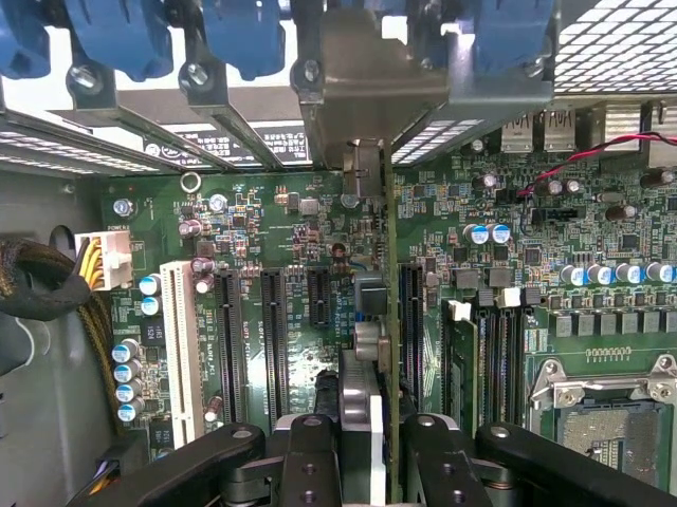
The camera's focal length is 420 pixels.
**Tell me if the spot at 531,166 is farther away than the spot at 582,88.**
yes

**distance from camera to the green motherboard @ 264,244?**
Looks like 18.6 cm.

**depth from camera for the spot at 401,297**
18.8 cm.

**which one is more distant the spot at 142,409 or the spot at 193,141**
The more distant is the spot at 142,409.

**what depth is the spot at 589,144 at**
Around 16.7 cm.

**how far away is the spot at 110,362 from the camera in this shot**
About 18.8 cm from the camera.

